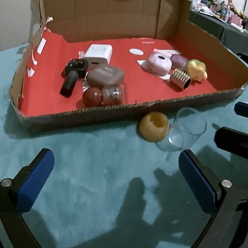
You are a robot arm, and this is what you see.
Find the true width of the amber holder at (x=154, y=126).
3.6 cm

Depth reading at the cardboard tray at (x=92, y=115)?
15.4 cm

